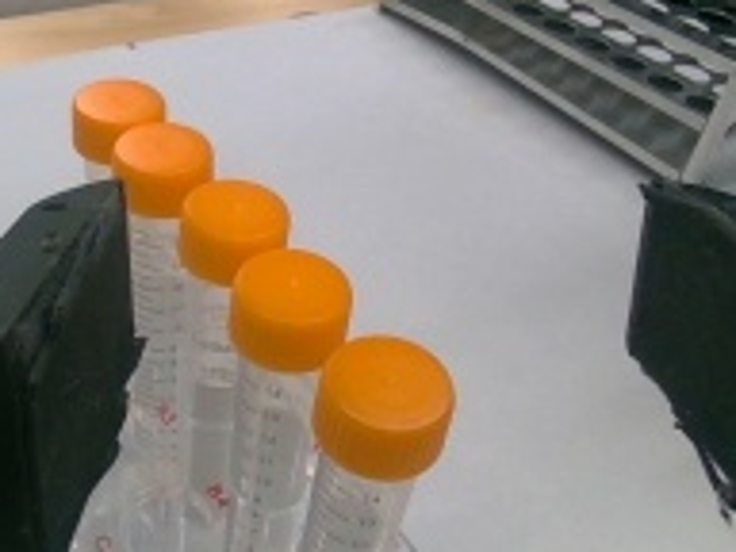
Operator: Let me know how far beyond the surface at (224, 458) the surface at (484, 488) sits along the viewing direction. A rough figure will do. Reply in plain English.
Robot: Approximately 4 inches.
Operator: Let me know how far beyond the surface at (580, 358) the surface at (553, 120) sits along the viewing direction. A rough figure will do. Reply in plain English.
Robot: Approximately 6 inches.
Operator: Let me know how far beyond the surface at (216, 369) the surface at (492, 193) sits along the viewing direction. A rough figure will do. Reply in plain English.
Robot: Approximately 9 inches.
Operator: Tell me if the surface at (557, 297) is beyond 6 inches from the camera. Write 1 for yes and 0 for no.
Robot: 1
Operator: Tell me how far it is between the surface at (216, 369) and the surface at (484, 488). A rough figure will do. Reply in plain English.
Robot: I'd say 5 inches.
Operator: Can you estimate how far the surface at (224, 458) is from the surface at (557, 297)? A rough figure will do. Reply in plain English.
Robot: My estimate is 8 inches.
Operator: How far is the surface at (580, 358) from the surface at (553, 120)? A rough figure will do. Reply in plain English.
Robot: Around 7 inches.
